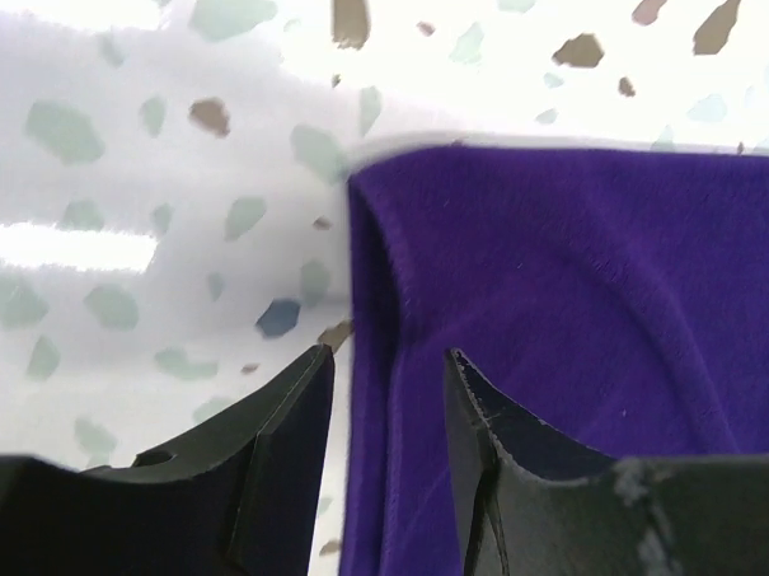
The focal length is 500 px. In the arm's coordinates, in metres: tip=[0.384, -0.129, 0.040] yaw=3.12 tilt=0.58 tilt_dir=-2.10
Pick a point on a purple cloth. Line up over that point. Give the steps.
Purple cloth: pixel (627, 290)
Spot straight below the gripper: (364, 319)
Error right in the picture ≈ 0.110 m
Error up in the picture ≈ -0.001 m
Picture right, in the arm's axes = (cos(yaw), sin(yaw)) = (cos(3.12), sin(3.12)) = (-1.000, 0.022)
Picture up, in the arm's axes = (-sin(yaw), cos(yaw)) = (-0.022, -1.000)
Move = error right × picture right + error up × picture up = 0.110 × (-1.000, 0.022) + (-0.001) × (-0.022, -1.000) = (-0.110, 0.003) m
Target = tip + move = (0.384, -0.129) + (-0.110, 0.003) = (0.274, -0.126) m
Length of the move = √((-0.110)² + 0.003²) = 0.110 m
Already lined up (within 0.02 m)? 0.110 ≥ 0.02, so no
